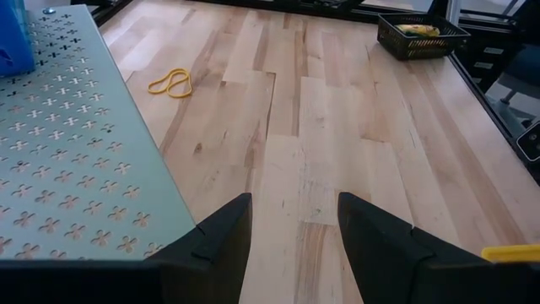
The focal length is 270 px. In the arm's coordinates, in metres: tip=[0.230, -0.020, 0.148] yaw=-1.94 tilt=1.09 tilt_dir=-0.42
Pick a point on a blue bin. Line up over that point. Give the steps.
Blue bin: pixel (15, 46)
Where the gripper would land: below the picture
Offset right in the picture ≈ -0.166 m
Offset up in the picture ≈ 0.100 m
Picture right, in the arm's axes = (cos(yaw), sin(yaw)) = (cos(-1.94), sin(-1.94)) = (-0.361, -0.933)
Picture up, in the arm's axes = (-sin(yaw), cos(yaw)) = (0.933, -0.361)
Move = offset right × picture right + offset up × picture up = -0.166 × (-0.361, -0.933) + 0.100 × (0.933, -0.361) = (0.153, 0.119) m
Goal = tip + move = (0.230, -0.020) + (0.153, 0.119) = (0.383, 0.099) m
Distance to move = √(0.153² + 0.119²) = 0.194 m
Lined up before moving (within 0.02 m)? 0.194 ≥ 0.02, so no
